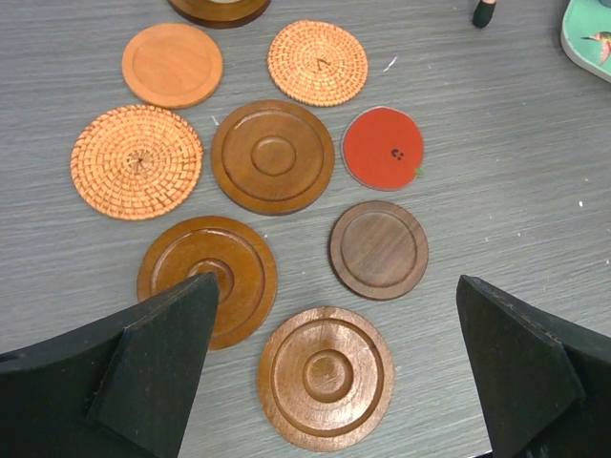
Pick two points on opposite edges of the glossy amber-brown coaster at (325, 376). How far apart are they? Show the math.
Physical size ≈ 10.8 cm
Edges: (258, 379), (393, 379)
Size in pixels = 393 − 258 = 135 px
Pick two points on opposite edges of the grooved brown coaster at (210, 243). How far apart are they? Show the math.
Physical size ≈ 10.9 cm
Edges: (157, 239), (268, 314)
Size in pixels = √((268 − 157)² + (314 − 239)²) = 134 px
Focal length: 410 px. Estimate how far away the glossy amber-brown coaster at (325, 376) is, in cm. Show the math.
Distance from the camera = focal length × physical size ÷ size in pixels = 410 × 10.8 ÷ 135 = 32.8 cm
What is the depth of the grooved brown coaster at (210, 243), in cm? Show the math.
Distance from the camera = focal length × physical size ÷ size in pixels = 410 × 10.9 ÷ 134 = 33.4 cm
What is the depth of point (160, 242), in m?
0.33
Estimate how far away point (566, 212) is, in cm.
40.9
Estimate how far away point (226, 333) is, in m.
0.32
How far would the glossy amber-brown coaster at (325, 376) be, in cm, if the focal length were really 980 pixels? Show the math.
Distance from the camera = focal length × physical size ÷ size in pixels = 980 × 10.8 ÷ 135 = 78.4 cm
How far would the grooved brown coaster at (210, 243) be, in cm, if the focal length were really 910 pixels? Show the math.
Distance from the camera = focal length × physical size ÷ size in pixels = 910 × 10.9 ÷ 134 = 74.0 cm
